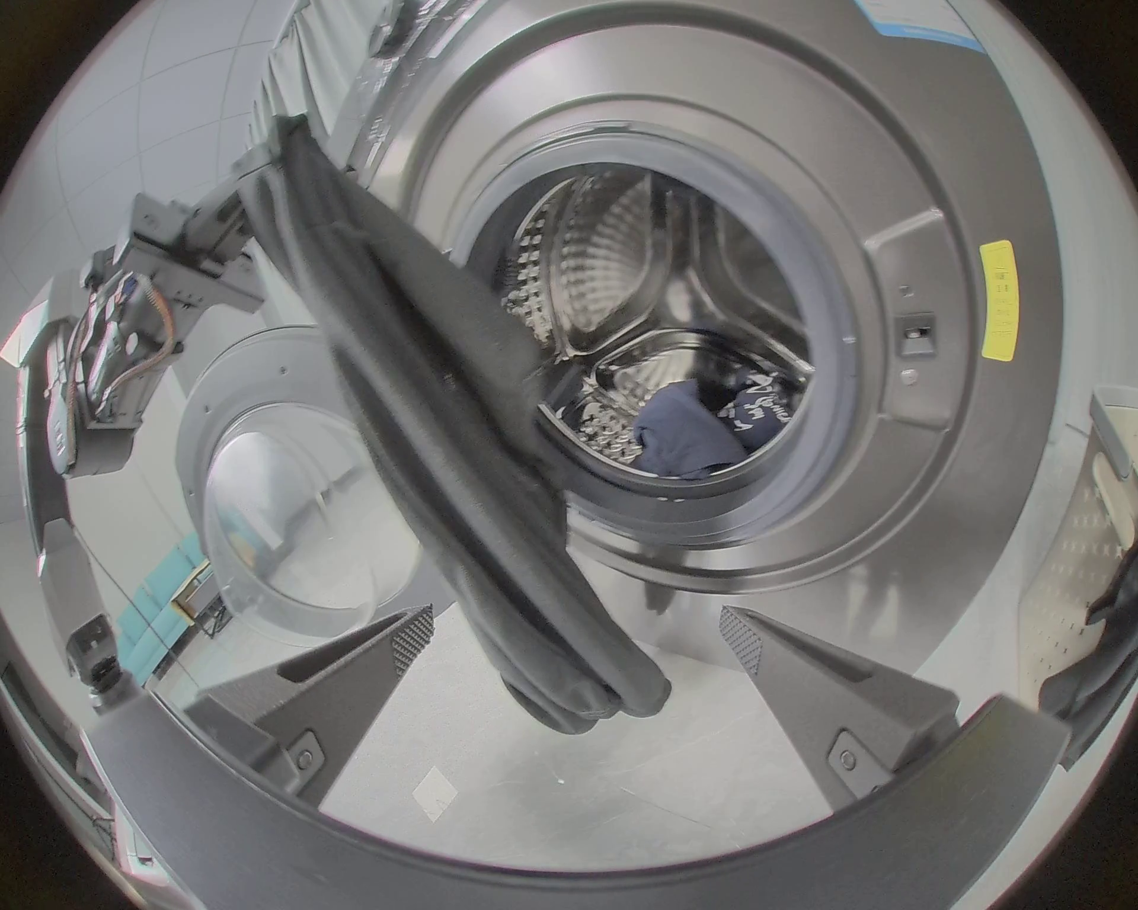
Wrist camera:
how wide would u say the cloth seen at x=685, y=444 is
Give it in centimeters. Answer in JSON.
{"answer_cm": 11.0}
